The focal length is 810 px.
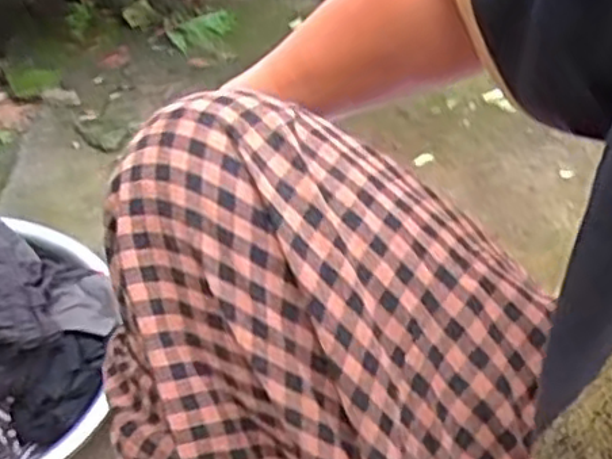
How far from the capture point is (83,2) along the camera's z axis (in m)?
1.671

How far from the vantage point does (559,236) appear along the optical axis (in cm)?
115.5

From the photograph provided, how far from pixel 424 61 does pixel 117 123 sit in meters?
0.879

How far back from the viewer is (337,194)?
392 millimetres

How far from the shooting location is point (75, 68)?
1.454 metres

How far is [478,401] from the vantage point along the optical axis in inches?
15.34

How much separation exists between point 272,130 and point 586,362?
185 millimetres

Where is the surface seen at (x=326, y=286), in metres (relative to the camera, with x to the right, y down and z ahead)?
(0.009, 0.026, 0.371)

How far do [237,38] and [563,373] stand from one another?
136.2 centimetres

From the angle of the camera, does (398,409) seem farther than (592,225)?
Yes

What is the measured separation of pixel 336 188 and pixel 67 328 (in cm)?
47.4

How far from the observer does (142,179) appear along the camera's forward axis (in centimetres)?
39.1

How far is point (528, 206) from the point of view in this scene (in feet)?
3.998

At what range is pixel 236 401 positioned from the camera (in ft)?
1.359

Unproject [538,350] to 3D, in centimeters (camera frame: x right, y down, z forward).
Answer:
(11.3, 5.9, 40.0)

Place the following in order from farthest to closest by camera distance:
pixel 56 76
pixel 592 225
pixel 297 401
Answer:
pixel 56 76 > pixel 297 401 > pixel 592 225

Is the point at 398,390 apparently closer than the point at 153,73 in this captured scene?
Yes

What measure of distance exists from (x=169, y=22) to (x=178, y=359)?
1310mm

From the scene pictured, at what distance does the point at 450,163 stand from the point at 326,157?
91.0 centimetres

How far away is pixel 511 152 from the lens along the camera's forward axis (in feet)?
4.304

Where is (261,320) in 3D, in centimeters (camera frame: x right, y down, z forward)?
(-2.1, 4.2, 37.6)

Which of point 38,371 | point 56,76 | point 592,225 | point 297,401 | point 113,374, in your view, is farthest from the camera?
point 56,76
